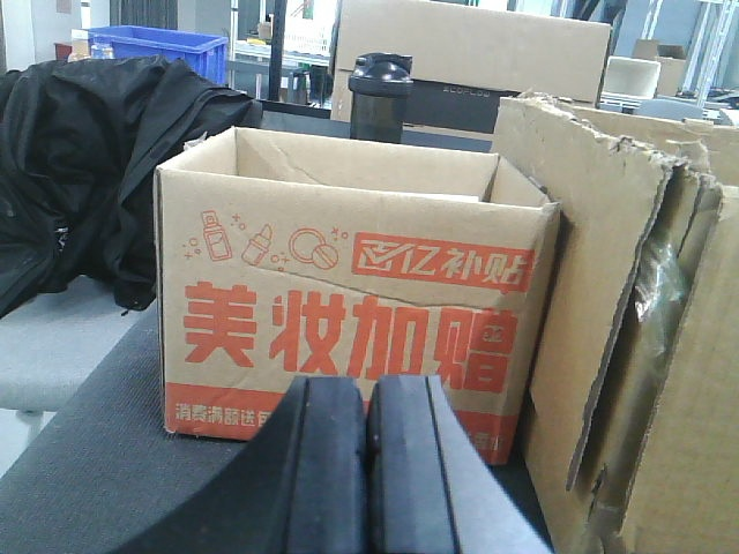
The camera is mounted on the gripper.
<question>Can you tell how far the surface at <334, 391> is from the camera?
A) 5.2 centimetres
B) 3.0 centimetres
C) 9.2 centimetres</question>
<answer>C)</answer>
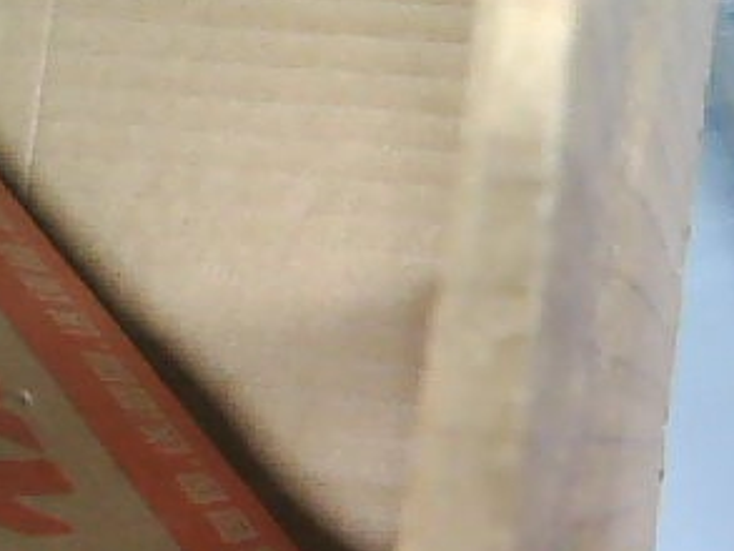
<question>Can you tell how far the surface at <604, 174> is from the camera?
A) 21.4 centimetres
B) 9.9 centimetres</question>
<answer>B)</answer>
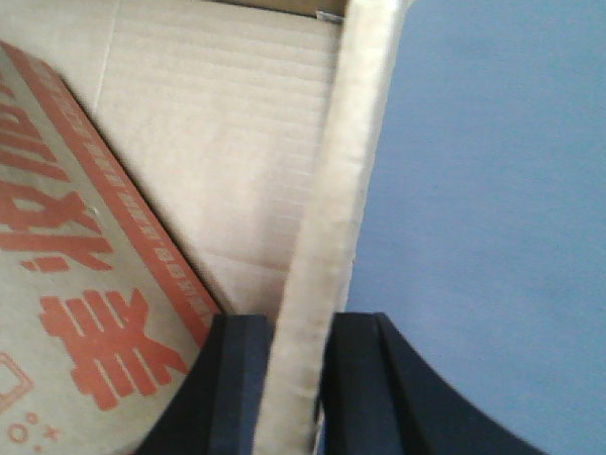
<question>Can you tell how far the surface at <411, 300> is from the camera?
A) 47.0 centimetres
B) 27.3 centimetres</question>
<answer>A)</answer>
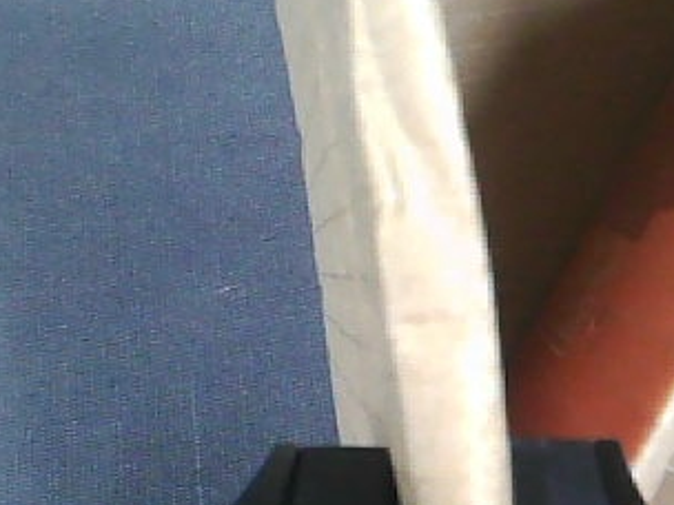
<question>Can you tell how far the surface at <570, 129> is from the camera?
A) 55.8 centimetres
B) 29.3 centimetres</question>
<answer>B)</answer>
